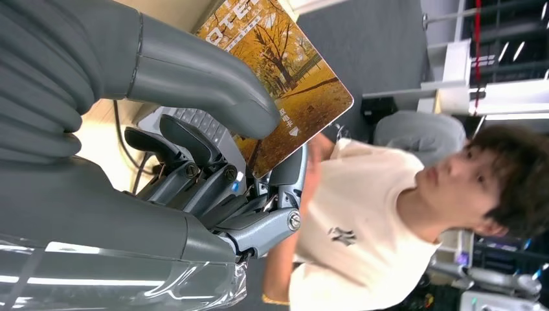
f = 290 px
### Is the spot at pixel <147, 170> nearer to the camera than the spot at pixel <401, 237>, or the other way round?
[A] the spot at pixel <147, 170>
[B] the spot at pixel <401, 237>
A

### is the spot at pixel <282, 168> behind the spot at pixel <398, 262> depth-wise
[A] Yes
[B] No
B

### Estimate how far the spot at pixel <282, 168> lies from the spot at pixel <147, 170> in the physical scene.
[A] 15 inches
[B] 30 inches
A

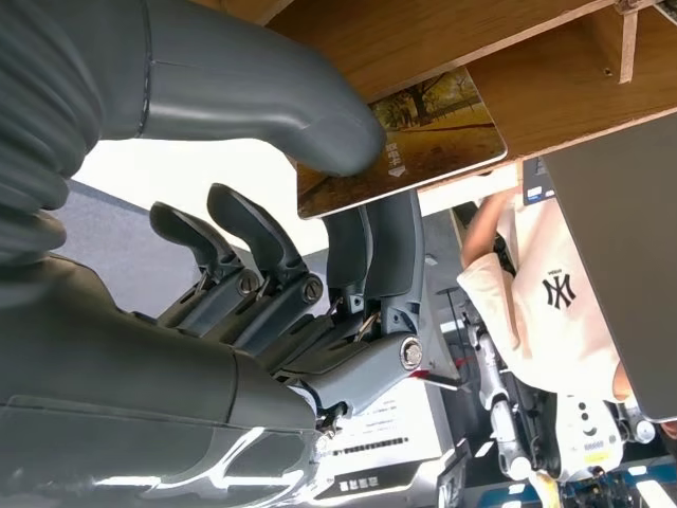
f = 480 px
### Is the spot at pixel <538, 148> nearer to the camera than the spot at pixel <591, 201>, or the other way round?
[A] the spot at pixel <538, 148>
[B] the spot at pixel <591, 201>
A

### is the spot at pixel <655, 214> behind the spot at pixel <579, 56> depth-wise
[A] No
[B] Yes
B

### Estimate how far the spot at pixel <579, 56> lies from the spot at pixel <607, 250> in the physical scene.
[A] 7 inches
[B] 4 inches
A

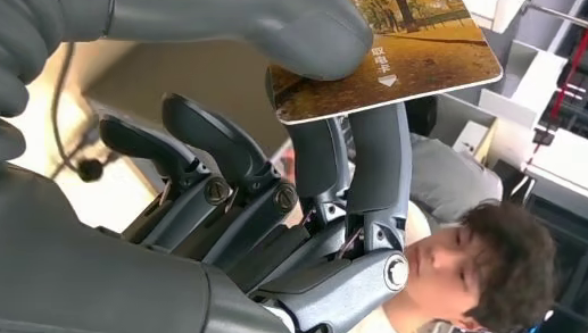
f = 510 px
### Is the spot at pixel <156, 86> nearer to the camera than the spot at pixel <131, 182>, or the other way round?
[A] the spot at pixel <156, 86>
[B] the spot at pixel <131, 182>
A

### Estimate how far the spot at pixel <165, 49> lies from the spot at pixel <131, 182> in the physical scene.
[A] 7 inches
[B] 4 inches
A

